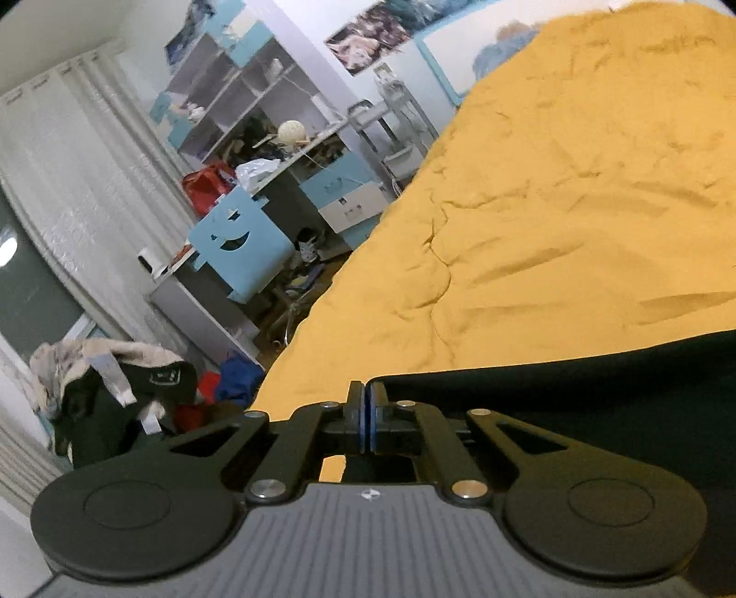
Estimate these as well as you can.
(1) What's the distance to the point at <462, 83> from the camera position? Round it.
Solution: 1.4m.
(2) Compare the depth of the blue smiley-face chair and the point at <511, 208>; which is closer to the camera? Write n/a for anything that's not in the picture.
Solution: The point at <511, 208>.
(3) Give the depth of the point at <373, 112> relative to the camera. Round it.
Solution: 1.4m.
